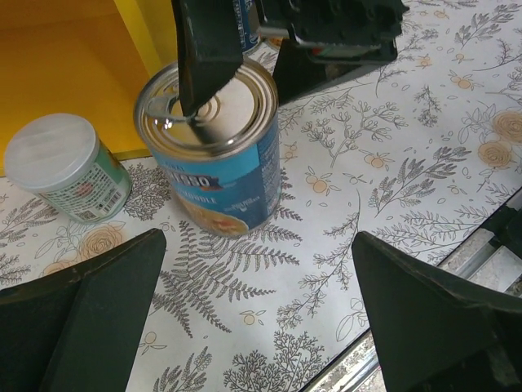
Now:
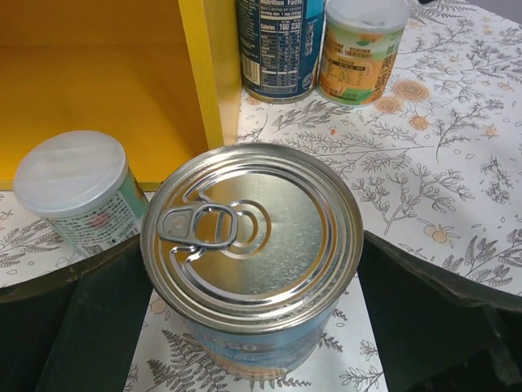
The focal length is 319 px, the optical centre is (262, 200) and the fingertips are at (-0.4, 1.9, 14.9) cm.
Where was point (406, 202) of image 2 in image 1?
[349, 137]
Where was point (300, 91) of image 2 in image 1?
[249, 46]
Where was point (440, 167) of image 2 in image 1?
[378, 101]
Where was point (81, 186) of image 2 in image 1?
[63, 162]
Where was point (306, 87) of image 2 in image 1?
[254, 41]
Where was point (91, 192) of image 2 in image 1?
[72, 166]
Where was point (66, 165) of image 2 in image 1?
[45, 147]
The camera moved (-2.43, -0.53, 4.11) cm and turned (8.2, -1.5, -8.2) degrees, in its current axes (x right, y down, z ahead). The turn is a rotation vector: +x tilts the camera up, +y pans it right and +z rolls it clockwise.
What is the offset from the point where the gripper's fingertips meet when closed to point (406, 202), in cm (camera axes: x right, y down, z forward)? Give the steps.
In image 1: (349, 137)
Lens distortion: small
Corrected for the turn = (349, 137) rotated by (-8.2, 1.5, 8.2) degrees = (361, 196)
Disparity in x = 361 - 406 = -45 px
Pixels from centre = 361 - 262 = 99 px
Depth = (focal length * move right - pixels from centre * move ahead) / disparity = (319 * (-2.43) - 99 * 4.11) / (-45) = (-775.17 - 406.89) / (-45) = -1182.06 / (-45) = 26.3 cm
Right of the camera = (x - centre x) * depth / focal length = (406 - 262) * 26.3 / 319 = 11.9 cm
Down from the camera = (y - centre y) * depth / focal length = (202 - 200) * 26.3 / 319 = 0.2 cm
Offset = (right, down, depth) - fingertips = (11.9, 0.2, 26.3) - (-0.4, 1.9, 14.9) = (12.3, -1.7, 11.4) cm
Between the fingers? no
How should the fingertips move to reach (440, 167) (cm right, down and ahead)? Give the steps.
In image 1: (378, 101)
Lens distortion: small
Corrected for the turn = (378, 101) rotated by (-8.2, 1.5, 8.2) degrees = (393, 166)
Disparity in x = 393 - 440 = -47 px
Pixels from centre = 393 - 262 = 131 px
Depth = (focal length * move right - pixels from centre * move ahead) / disparity = (319 * (-2.43) - 131 * 4.11) / (-47) = (-775.17 - 538.41) / (-47) = -1313.58 / (-47) = 27.9 cm
Right of the camera: about 15.7 cm
Down from the camera: about -3.0 cm
Offset = (right, down, depth) - fingertips = (15.7, -3.0, 27.9) - (-0.4, 1.9, 14.9) = (16.1, -4.9, 13.0) cm
Between the fingers? no
